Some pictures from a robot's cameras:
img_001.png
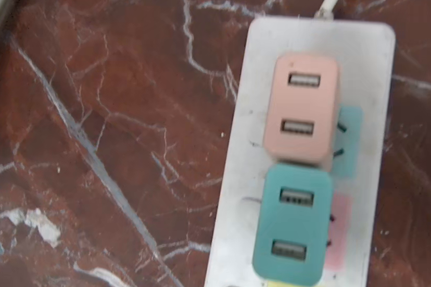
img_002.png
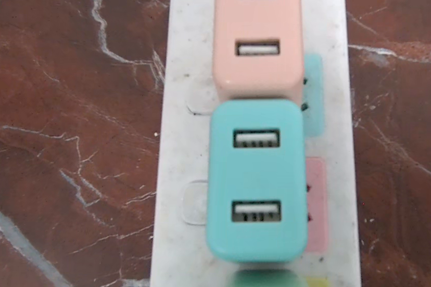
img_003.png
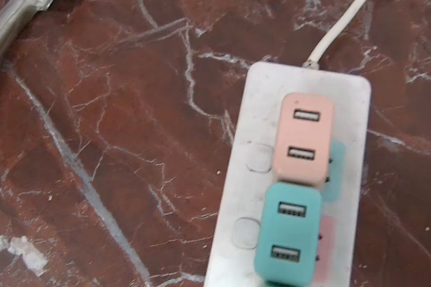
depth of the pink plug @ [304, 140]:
164 millimeters
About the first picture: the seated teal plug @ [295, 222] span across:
26 millimeters
